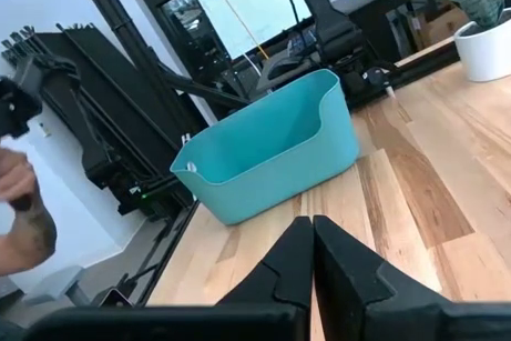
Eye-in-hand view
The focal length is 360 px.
For a two-finger grasp, how wide is the teal bin in centimeters?
It's about 24.2 cm across.
How far is the white plant pot at pixel 497,54 from the teal bin at pixel 304,150 in centimeters?
Best guess: 31.7 cm.
Where along the depth axis is the teal bin, counting from the camera in centimeters?
Approximately 47.0 cm.
